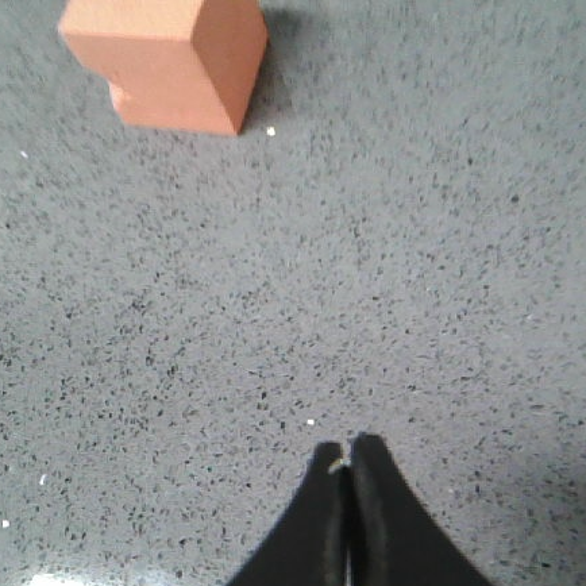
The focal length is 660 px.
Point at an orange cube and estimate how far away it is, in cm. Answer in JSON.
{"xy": [178, 61], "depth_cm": 27.4}
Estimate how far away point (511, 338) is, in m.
0.26
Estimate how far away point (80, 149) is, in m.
0.33
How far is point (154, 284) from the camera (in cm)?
29.4
